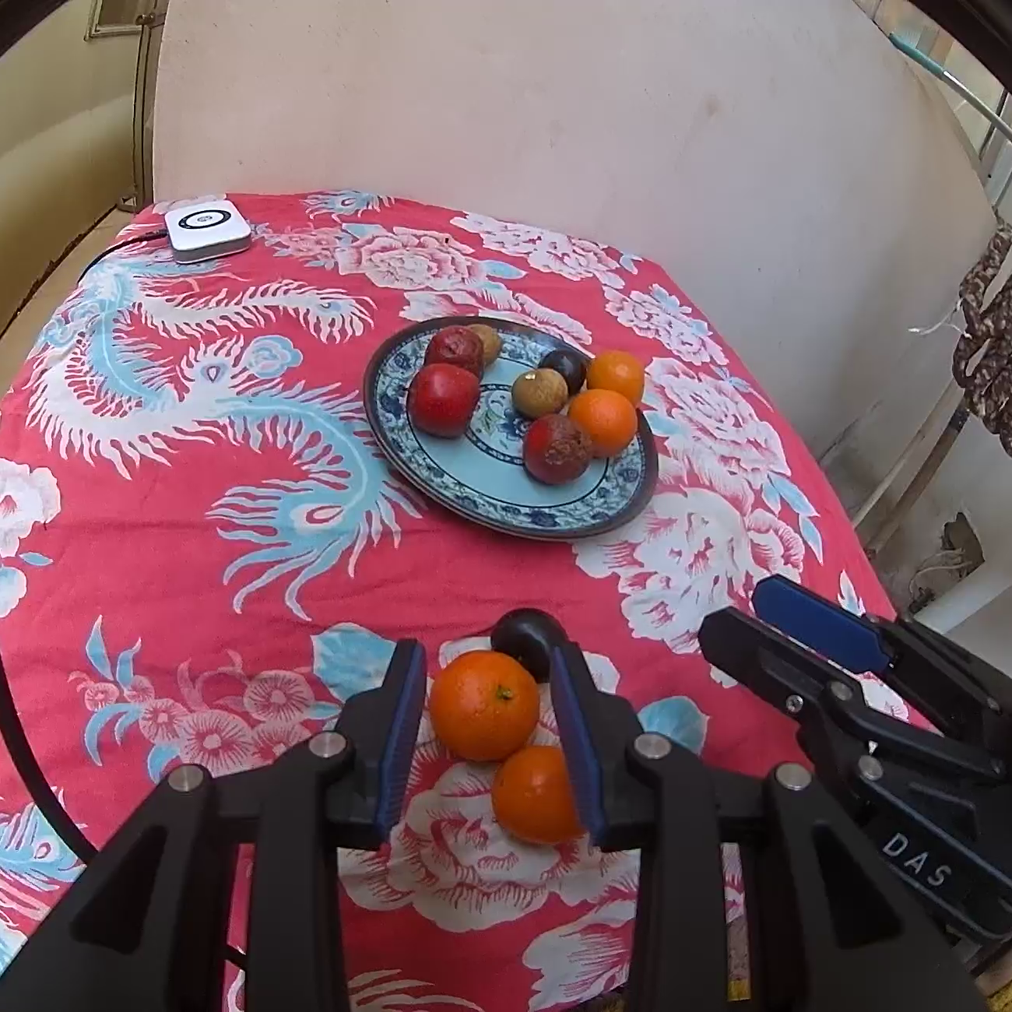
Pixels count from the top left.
In the real world, how wide is the mottled red fruit at column 441, row 402?
Approx. 1.1in.
Report the depth value at the mottled red fruit at column 441, row 402.
Approx. 7.5in.
Do you think the orange at column 485, row 701 or the blue-patterned plate is closer to the camera?
The orange.
